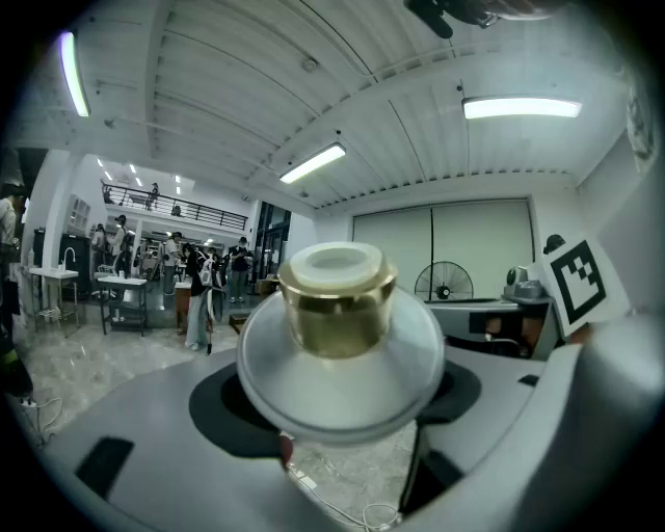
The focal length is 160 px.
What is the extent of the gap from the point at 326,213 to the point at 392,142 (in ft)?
7.831

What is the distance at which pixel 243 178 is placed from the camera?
2592 mm

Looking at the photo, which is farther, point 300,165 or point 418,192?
point 418,192

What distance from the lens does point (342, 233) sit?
3.564 metres

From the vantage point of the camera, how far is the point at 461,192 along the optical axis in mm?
2003

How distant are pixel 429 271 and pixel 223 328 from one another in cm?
340.1

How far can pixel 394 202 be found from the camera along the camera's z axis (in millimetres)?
2772

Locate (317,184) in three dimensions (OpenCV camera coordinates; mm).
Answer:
(-329, -1579, 2886)

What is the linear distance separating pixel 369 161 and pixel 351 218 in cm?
154.4

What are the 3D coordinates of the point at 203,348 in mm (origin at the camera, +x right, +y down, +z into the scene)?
(-1751, 1127, 1588)

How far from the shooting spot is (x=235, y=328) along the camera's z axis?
2361 millimetres

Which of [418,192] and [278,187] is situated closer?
[418,192]

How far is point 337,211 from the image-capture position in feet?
11.987

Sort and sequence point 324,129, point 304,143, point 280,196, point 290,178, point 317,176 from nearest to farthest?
point 324,129 → point 304,143 → point 290,178 → point 317,176 → point 280,196

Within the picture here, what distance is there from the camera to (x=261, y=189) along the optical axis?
115.02 inches

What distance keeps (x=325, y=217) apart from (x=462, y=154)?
3.140 meters

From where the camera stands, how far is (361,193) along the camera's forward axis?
10.284 feet
